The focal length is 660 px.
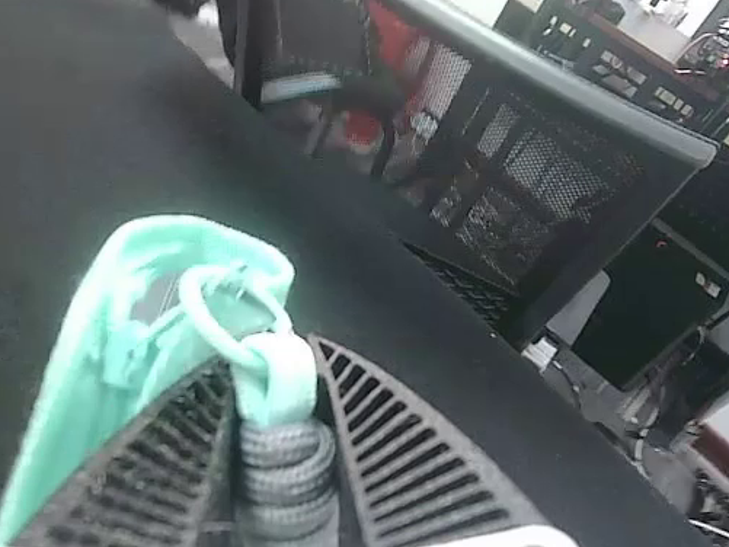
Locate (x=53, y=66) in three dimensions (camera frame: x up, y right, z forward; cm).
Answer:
(17.5, -26.3, 54.6)

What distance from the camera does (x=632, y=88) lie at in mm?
1299

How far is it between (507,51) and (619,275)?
1347mm

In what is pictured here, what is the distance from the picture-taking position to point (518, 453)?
44.6 cm

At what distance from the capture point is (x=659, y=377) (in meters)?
1.930

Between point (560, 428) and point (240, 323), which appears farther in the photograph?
point (560, 428)

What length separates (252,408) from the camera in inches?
4.39

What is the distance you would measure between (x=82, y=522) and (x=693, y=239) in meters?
1.787

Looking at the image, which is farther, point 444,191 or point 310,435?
point 444,191

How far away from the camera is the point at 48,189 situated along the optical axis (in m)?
0.446

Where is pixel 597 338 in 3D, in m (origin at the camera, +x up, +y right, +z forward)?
(-0.177, 0.639, 1.855)

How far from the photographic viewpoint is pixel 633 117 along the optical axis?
527mm

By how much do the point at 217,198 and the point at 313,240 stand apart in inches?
3.22

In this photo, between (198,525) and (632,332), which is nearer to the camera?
(198,525)

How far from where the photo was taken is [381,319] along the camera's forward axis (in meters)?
0.488

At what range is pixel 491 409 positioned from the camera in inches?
18.29

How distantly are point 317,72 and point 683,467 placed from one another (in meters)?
1.495
